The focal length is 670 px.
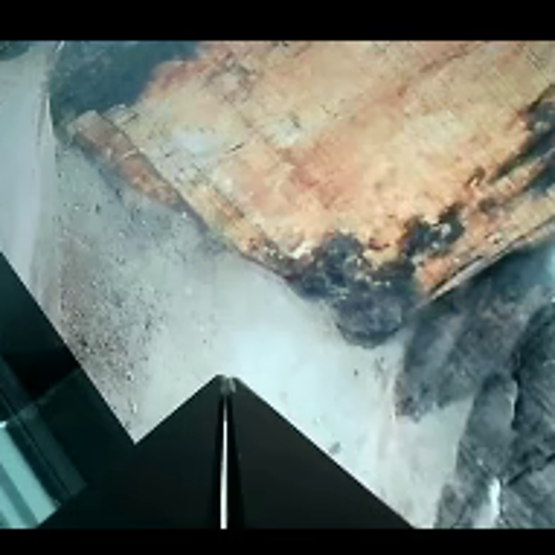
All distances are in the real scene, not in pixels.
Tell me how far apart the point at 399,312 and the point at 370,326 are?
0.73 inches

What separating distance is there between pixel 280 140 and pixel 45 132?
17.3cm

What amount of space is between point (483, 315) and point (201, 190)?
0.620ft

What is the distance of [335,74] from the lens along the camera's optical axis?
17.20 inches

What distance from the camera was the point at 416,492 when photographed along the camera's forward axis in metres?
0.364

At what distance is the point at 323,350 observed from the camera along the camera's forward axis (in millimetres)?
393

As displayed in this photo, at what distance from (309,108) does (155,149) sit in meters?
0.105

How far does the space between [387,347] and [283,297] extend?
0.068m

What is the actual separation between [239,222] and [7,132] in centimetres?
19.6

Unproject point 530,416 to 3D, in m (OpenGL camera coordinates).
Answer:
(0.135, -0.075, -0.365)

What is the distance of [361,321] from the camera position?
394mm

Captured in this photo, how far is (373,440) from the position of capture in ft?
1.230

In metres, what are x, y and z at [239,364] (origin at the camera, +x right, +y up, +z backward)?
(-0.023, -0.053, -0.400)

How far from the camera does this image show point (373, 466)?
37.3cm

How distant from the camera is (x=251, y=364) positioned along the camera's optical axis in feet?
1.309

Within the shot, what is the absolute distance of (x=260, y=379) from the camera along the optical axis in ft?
1.300

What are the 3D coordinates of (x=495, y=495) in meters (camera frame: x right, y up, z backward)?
(0.116, -0.117, -0.360)

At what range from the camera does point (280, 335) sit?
40.0 cm
